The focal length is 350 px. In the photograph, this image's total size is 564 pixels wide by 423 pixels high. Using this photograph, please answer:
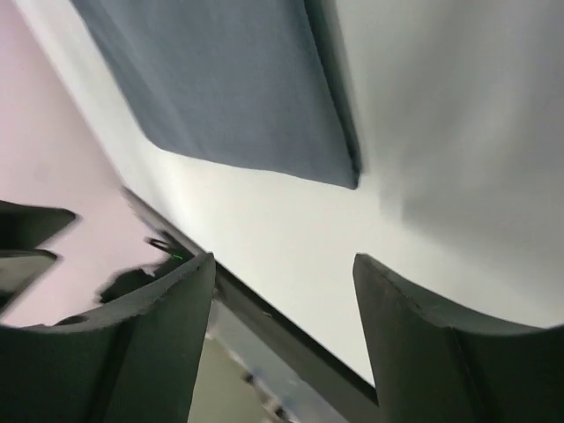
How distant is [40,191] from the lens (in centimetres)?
69.1

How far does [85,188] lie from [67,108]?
16.9cm

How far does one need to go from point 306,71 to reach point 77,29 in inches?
14.98

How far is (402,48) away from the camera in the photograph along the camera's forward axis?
0.129 meters

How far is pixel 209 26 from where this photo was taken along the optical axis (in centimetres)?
18.5

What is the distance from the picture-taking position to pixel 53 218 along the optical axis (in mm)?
298

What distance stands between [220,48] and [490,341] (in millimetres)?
187

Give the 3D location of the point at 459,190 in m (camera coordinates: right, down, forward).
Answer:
(0.073, -0.008, 0.142)

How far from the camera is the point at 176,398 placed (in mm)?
104

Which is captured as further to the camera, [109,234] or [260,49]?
[109,234]

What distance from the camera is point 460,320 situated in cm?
7.6

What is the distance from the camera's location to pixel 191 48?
211 mm

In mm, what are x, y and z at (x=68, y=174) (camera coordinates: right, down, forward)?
(-454, -76, 716)

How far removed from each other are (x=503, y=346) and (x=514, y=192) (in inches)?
3.67

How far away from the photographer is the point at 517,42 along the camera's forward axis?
0.101 metres

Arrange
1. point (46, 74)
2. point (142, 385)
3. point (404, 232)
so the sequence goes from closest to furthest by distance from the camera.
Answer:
point (142, 385), point (404, 232), point (46, 74)

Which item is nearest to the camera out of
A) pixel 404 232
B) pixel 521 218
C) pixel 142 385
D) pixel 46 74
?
pixel 142 385

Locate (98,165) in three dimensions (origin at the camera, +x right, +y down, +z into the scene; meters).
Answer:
(-0.409, -0.099, 0.751)

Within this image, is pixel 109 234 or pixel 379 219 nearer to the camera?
pixel 379 219

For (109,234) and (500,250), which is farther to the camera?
(109,234)

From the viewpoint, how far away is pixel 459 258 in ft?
0.527

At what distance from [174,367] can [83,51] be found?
46.1cm
